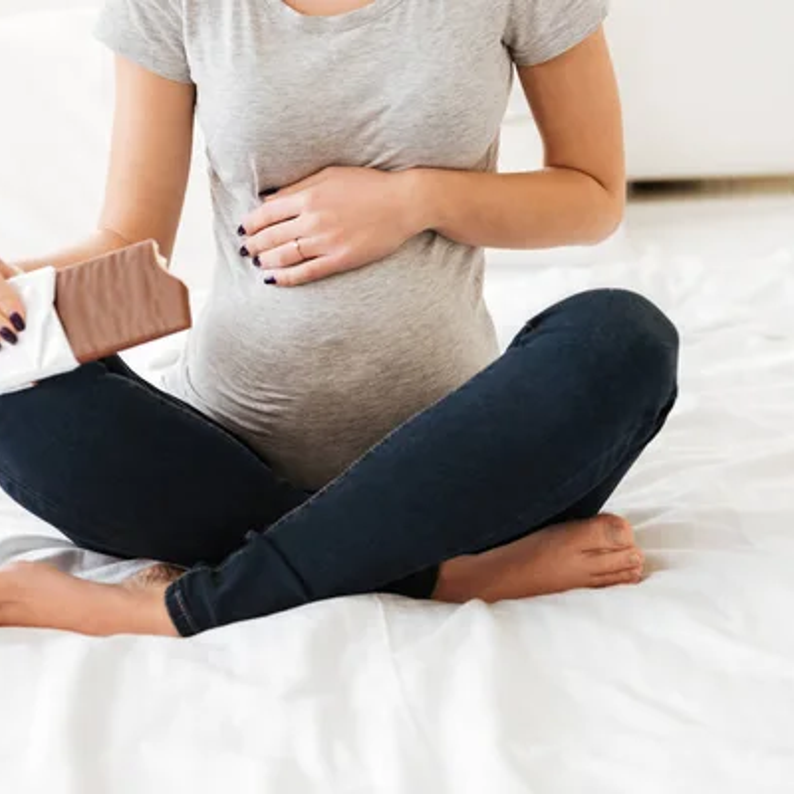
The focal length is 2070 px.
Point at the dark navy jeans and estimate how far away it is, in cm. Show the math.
Position in the image: (374, 505)
Edge pixels: (16, 499), (660, 427)
Apparent span = √((660 − 16)² + (499 − 427)²) = 648 px
Real span ≈ 61.0 cm
Distance = focal length × real span ÷ apparent span = 2070 × 61.0 ÷ 648 = 194.9 cm
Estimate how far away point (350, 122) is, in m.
2.073
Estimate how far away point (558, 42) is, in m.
2.073
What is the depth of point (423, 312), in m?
2.085
